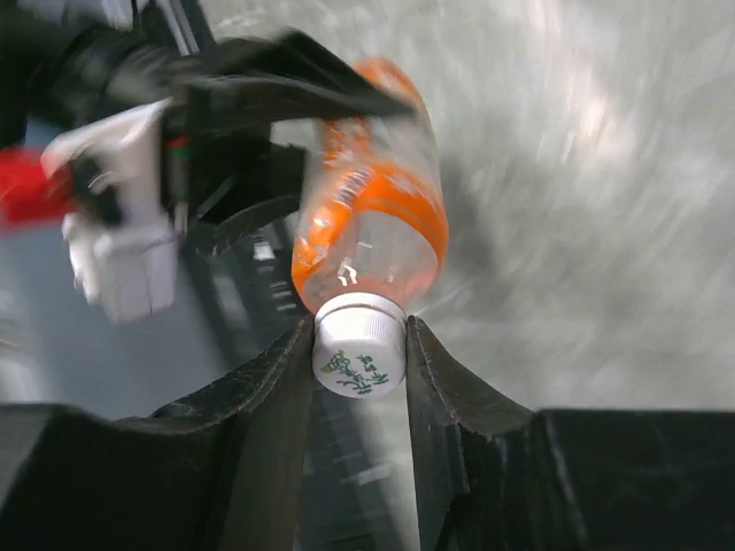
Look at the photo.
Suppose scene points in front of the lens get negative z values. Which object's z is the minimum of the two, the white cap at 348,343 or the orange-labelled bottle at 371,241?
the orange-labelled bottle
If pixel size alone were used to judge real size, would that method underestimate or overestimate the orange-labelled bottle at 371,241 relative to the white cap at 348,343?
underestimate
